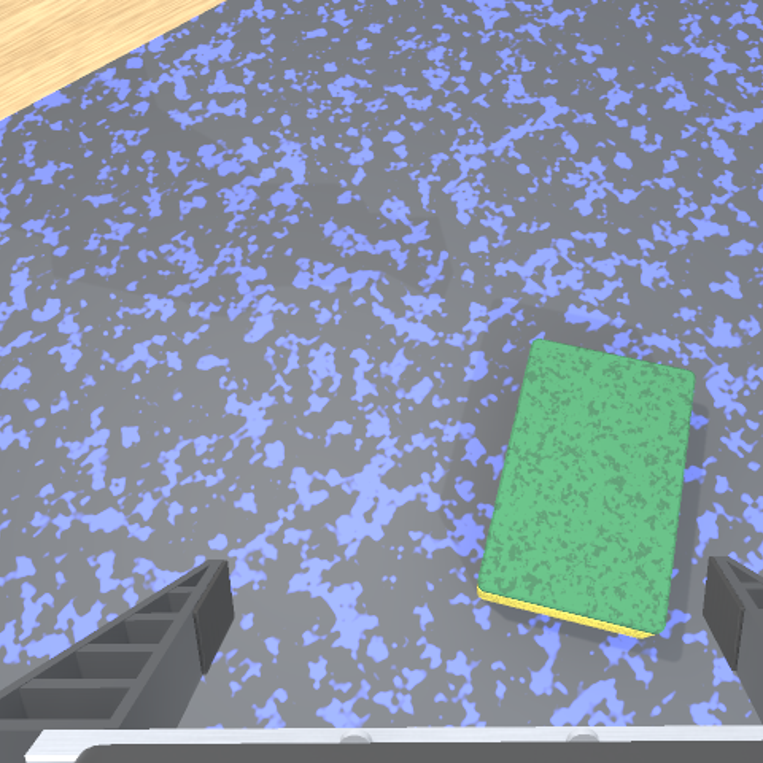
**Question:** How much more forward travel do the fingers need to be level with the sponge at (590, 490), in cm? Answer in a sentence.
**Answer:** The along-axis distance from the fingertips to the sponge at (590, 490) works out to 10.7cm.

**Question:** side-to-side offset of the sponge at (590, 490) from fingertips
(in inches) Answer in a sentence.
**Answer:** The horizontal offset in the image from the tool tip to the sponge at (590, 490) is 1.9in right.

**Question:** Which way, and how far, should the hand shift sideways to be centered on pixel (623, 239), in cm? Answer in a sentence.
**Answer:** For the fingers to line up with pixel (623, 239), the hand should shift 7.9cm right.

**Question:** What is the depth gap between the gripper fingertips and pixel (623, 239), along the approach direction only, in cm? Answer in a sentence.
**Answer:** Counting only the direction the gripper points, pixel (623, 239) is ahead of the jaw tips by 22.0cm.

